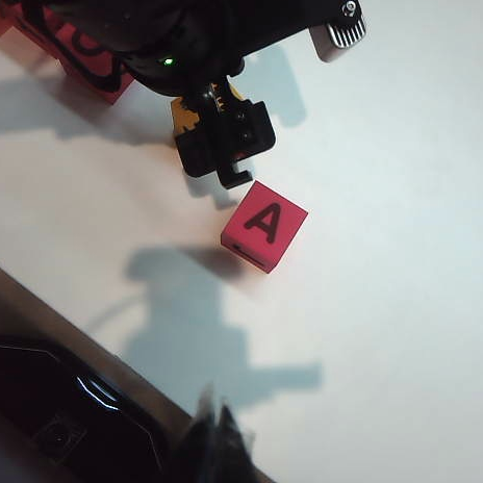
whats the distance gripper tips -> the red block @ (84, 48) 37.3 cm
